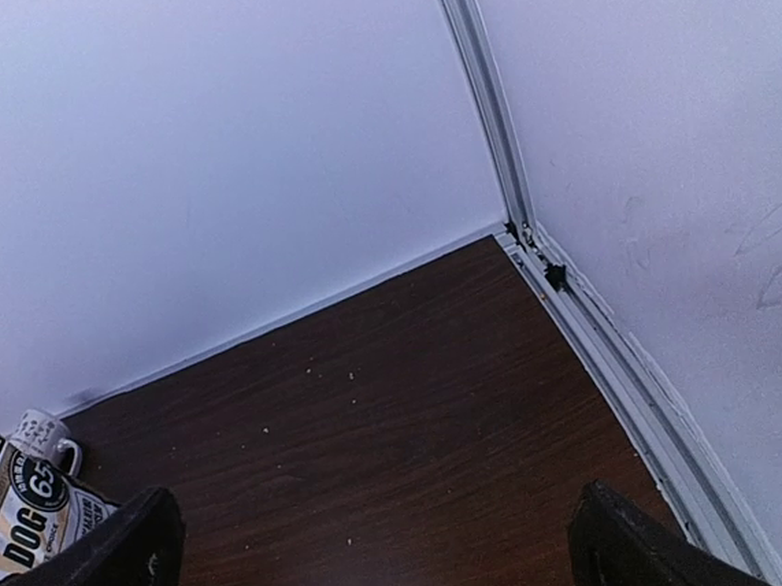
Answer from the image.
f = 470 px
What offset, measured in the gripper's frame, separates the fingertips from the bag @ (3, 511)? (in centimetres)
Left 32.1 cm, down 21.9 cm, forward 10.8 cm.
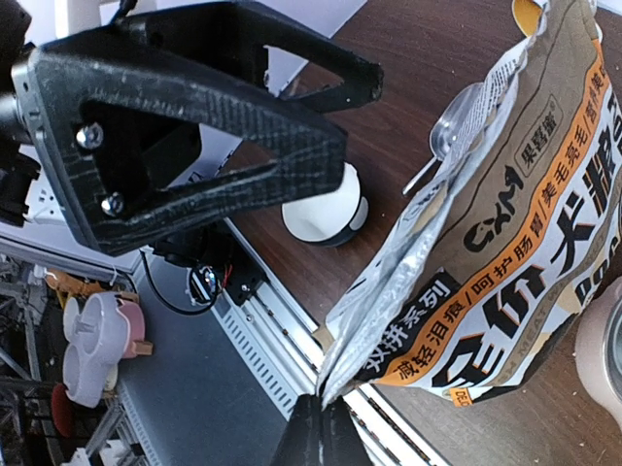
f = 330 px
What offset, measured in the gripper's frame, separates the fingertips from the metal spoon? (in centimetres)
Right 16.5 cm, up 4.2 cm, forward 35.5 cm.
